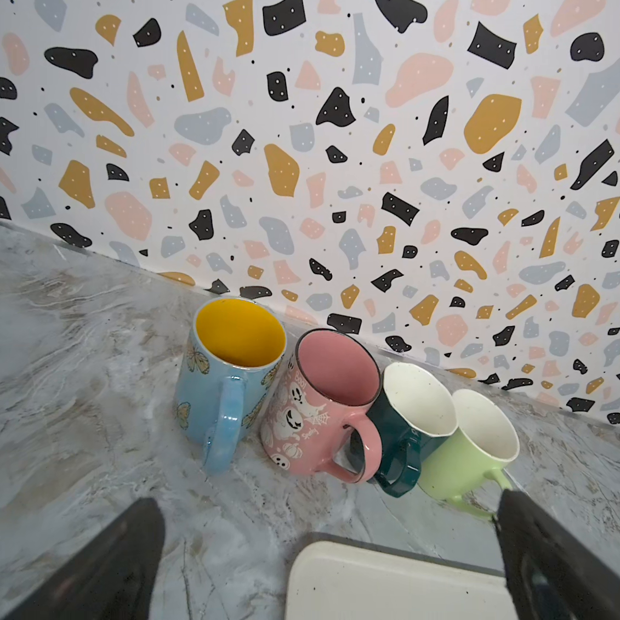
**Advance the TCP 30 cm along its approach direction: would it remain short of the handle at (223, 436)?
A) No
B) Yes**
A) No

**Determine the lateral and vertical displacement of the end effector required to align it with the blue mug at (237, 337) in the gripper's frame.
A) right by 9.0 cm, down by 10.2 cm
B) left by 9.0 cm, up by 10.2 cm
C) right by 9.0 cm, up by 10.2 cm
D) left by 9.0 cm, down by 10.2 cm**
D) left by 9.0 cm, down by 10.2 cm

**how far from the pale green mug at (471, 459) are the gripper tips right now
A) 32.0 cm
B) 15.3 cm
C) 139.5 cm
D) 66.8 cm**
A) 32.0 cm

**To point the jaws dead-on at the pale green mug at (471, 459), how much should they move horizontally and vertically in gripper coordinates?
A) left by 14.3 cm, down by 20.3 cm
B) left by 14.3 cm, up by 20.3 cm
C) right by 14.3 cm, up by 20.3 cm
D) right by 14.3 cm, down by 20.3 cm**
D) right by 14.3 cm, down by 20.3 cm

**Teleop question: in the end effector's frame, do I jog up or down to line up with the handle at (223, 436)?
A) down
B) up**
A) down

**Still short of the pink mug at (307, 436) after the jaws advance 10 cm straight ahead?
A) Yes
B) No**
A) Yes

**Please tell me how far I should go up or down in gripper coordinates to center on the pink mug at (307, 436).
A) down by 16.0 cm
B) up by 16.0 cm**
A) down by 16.0 cm

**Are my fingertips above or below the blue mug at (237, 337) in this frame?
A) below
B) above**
A) below

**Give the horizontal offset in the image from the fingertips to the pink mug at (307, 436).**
Left by 1.9 cm

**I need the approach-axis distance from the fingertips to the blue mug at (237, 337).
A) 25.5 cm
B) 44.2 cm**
A) 25.5 cm

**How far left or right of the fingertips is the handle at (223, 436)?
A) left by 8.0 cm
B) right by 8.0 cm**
A) left by 8.0 cm

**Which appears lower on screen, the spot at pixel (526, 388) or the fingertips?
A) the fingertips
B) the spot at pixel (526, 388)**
A) the fingertips

